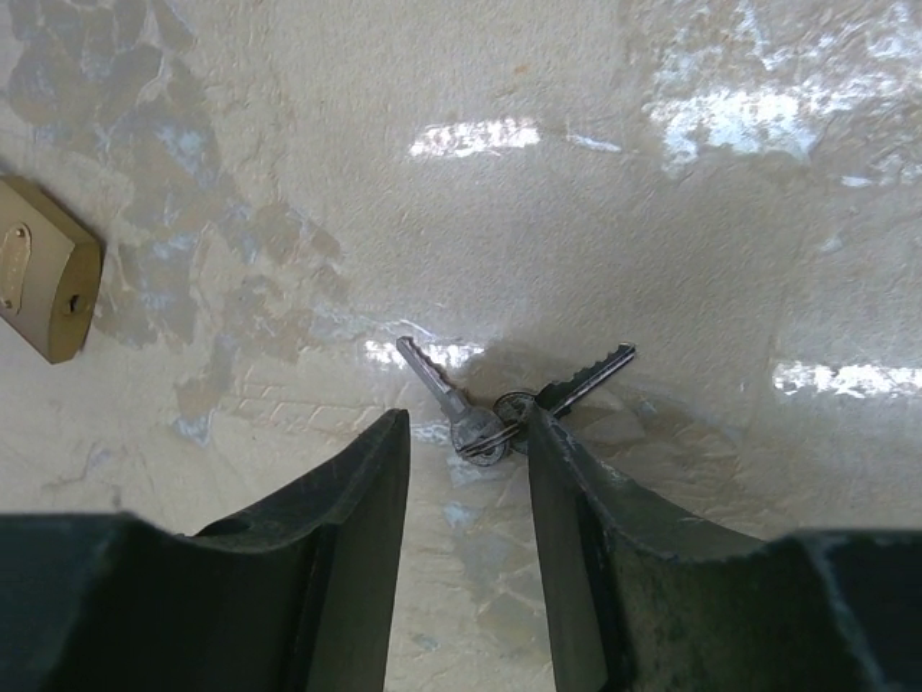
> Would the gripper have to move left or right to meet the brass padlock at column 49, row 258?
Left.
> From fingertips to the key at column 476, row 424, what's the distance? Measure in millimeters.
10 millimeters.
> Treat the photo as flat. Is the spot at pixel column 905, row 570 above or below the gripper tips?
Below.
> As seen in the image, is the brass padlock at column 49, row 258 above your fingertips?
Yes.
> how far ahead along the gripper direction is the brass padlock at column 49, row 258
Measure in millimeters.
72 millimeters.
